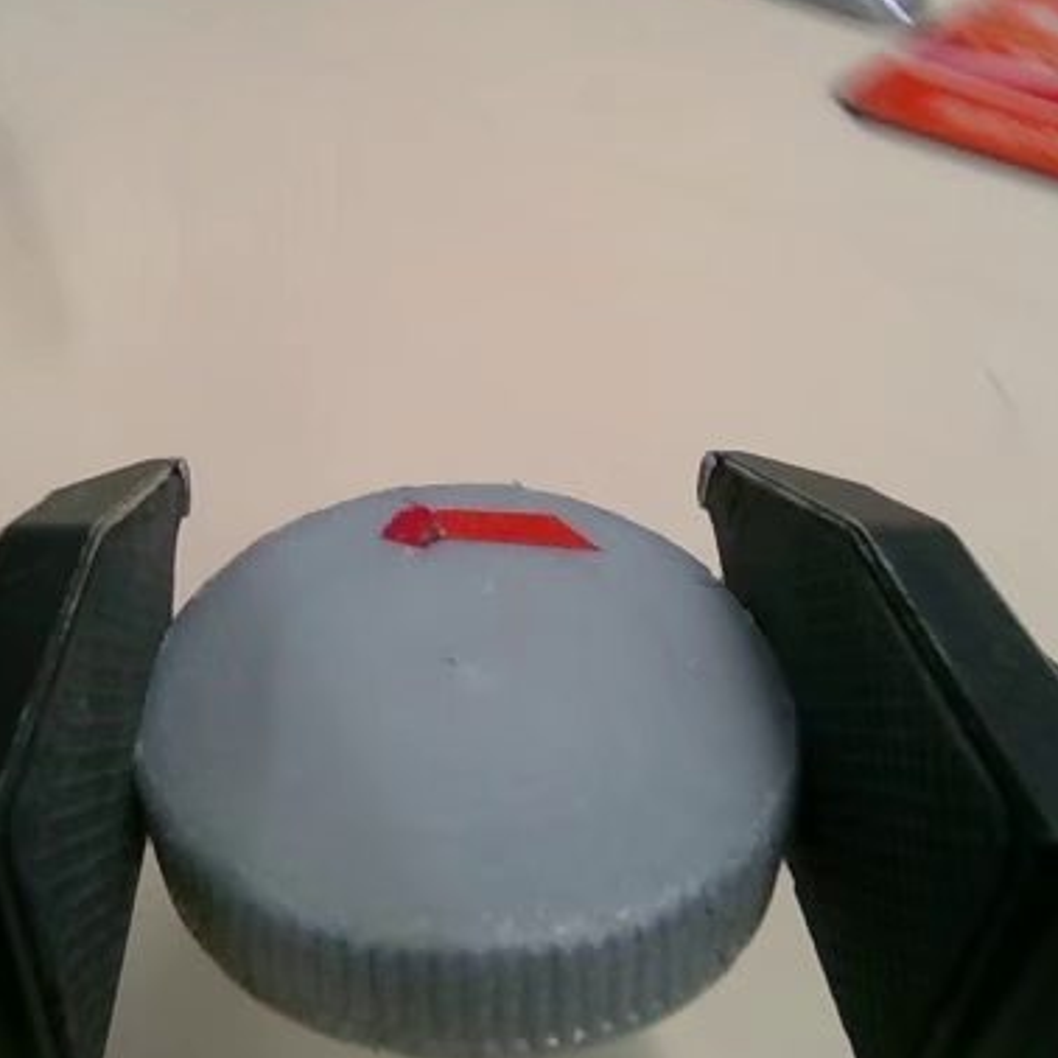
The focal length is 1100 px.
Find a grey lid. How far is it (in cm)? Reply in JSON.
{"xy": [471, 765], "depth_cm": 7.0}
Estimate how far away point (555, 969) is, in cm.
6.1
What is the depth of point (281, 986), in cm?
6.6
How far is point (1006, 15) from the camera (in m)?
0.366
